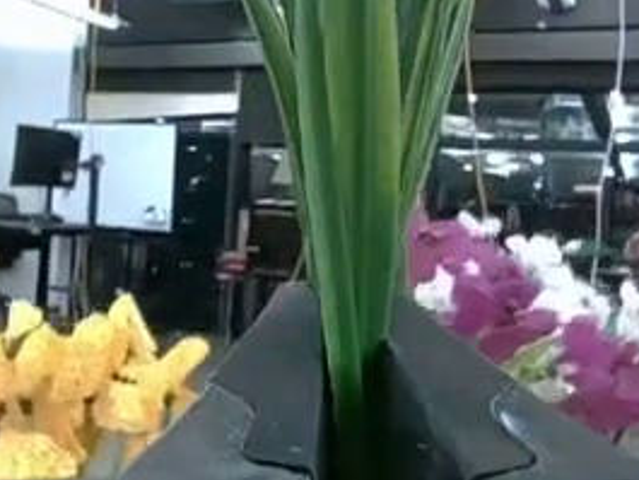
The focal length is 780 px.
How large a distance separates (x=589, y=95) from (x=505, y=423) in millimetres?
4674

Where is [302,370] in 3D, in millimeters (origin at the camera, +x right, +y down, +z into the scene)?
(-2, 13, 79)

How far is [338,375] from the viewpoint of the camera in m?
0.085

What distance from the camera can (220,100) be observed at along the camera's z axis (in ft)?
16.845

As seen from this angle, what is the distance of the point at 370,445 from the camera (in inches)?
3.50

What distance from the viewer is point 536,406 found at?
7.2 cm

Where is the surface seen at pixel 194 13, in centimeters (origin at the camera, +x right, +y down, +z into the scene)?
(-85.8, -154.3, 518.0)

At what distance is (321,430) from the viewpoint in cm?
7.0

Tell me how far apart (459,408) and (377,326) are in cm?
1.9

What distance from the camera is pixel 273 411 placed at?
7.0 centimetres

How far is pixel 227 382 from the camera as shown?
0.076 m

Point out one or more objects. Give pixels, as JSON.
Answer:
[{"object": "stem", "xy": [360, 206]}]

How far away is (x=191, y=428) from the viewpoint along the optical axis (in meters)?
0.068
